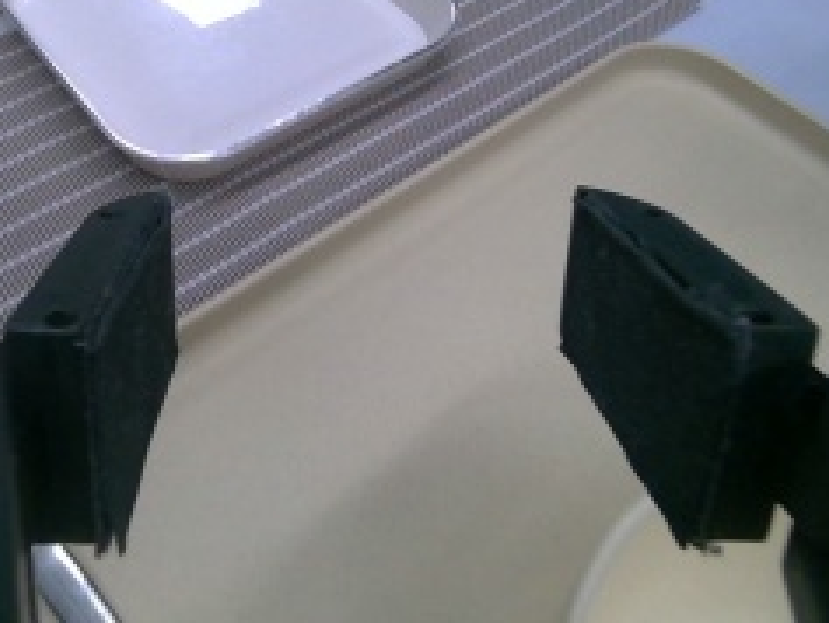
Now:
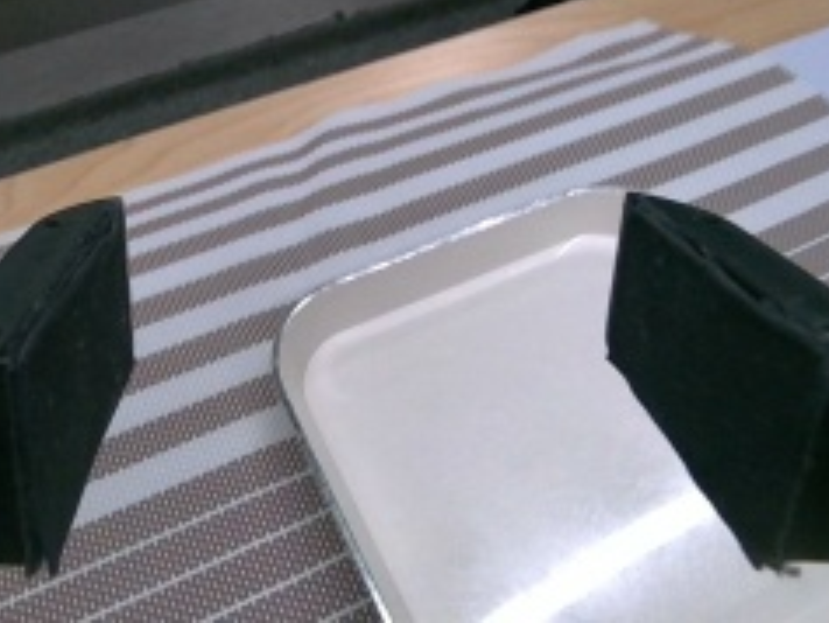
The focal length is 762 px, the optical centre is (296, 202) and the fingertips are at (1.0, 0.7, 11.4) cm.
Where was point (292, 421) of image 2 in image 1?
[12, 21]
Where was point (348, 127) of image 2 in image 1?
out of view
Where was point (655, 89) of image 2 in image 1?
out of view
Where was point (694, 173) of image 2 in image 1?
out of view
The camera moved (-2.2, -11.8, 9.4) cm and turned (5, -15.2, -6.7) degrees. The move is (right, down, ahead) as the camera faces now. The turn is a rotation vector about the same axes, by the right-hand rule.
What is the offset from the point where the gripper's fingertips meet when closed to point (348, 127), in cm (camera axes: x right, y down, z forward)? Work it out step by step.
Match in image 1: out of view, so can't triangulate
Estimated depth ≈ 34.4 cm
Right of the camera = (x − centre x) × depth / focal length = (348 − 296) × 34.4 / 762 = 2.3 cm
Down from the camera = (y − centre y) × depth / focal length = (127 − 202) × 34.4 / 762 = -3.4 cm
Offset = (right, down, depth) − fingertips = (2.3, -3.4, 34.4) − (1.0, 0.7, 11.4) = (1.3, -4.1, 23.0) cm
Would closing now pinch that exact spot? no
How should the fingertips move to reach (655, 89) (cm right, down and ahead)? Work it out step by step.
Match in image 1: out of view, so can't triangulate
Estimated depth ≈ 32.8 cm
Right of the camera ≈ 15.6 cm
Down from the camera ≈ -4.9 cm
Offset = (right, down, depth) − fingertips = (15.6, -4.9, 32.8) − (1.0, 0.7, 11.4) = (14.6, -5.6, 21.4) cm
Would closing now pinch that exact spot? no
